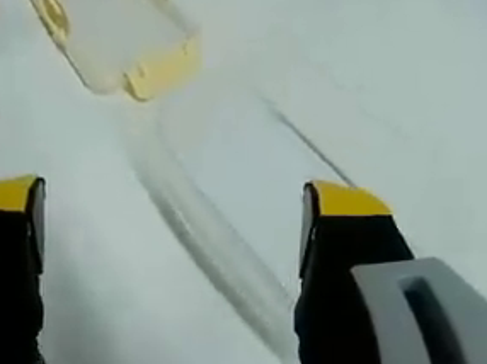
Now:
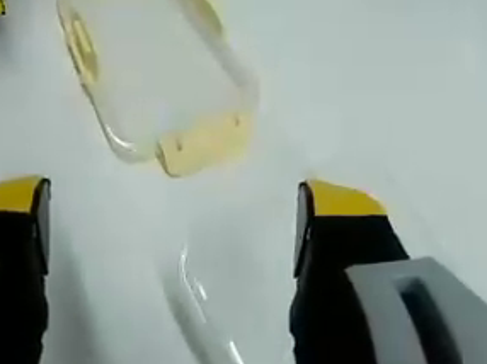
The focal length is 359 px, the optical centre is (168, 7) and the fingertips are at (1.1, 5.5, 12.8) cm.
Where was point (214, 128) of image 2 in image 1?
[170, 58]
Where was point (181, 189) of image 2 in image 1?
[148, 108]
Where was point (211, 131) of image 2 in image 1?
[168, 61]
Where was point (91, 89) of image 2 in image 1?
[63, 45]
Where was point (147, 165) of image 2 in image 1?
[117, 95]
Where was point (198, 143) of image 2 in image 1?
[158, 70]
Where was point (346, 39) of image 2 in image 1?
out of view
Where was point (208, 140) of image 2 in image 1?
[166, 67]
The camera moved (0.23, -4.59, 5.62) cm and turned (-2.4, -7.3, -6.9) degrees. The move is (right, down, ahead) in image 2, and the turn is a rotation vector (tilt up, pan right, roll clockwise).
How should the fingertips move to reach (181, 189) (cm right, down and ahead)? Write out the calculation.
Same point in image 1: (148, 108)
Lens distortion: too large to triangulate
Depth ≈ 19.2 cm
Right of the camera ≈ 0.8 cm
Down from the camera ≈ 10.7 cm
Offset = (right, down, depth) − fingertips = (0.8, 10.7, 19.2) − (1.1, 5.5, 12.8) = (-0.3, 5.2, 6.4) cm
Between the fingers? no
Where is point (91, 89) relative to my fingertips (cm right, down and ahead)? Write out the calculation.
Same point in image 1: (63, 45)
Lens distortion: small
With the camera's turn undone = (63, 45) rotated by (2.4, 7.3, 6.9) degrees = (108, 19)
Disparity in y = 19 − 89 = -70 px
Pixels from centre = 19 − 7 = 12 px
Depth = (focal length × move down − pixels from centre × move ahead) / disparity = (359 × (-4.59) − 12 × 5.62) / (-70) = (-1647.81 − 67.44) / (-70) = -1715.25 / (-70) = 24.5 cm
Right of the camera ≈ -5.5 cm
Down from the camera ≈ 5.8 cm
Offset = (right, down, depth) − fingertips = (-5.5, 5.8, 24.5) − (1.1, 5.5, 12.8) = (-6.6, 0.3, 11.7) cm
Between the fingers? no
